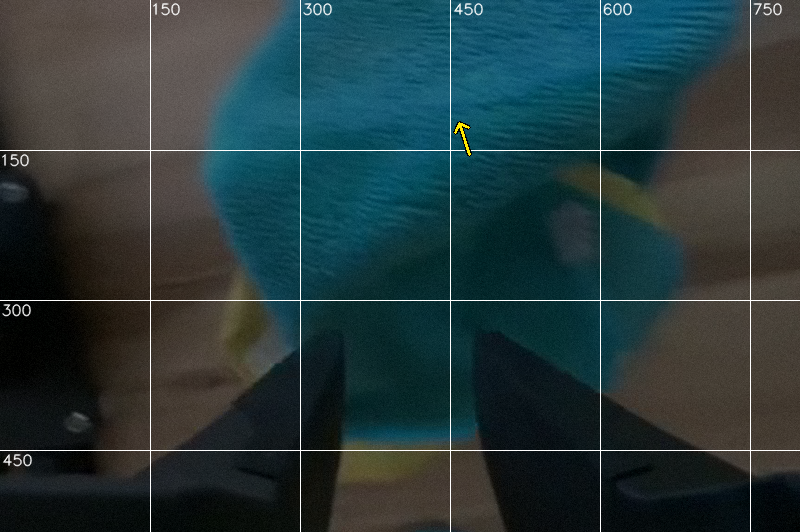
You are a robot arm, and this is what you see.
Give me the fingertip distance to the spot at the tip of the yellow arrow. 7.0 cm
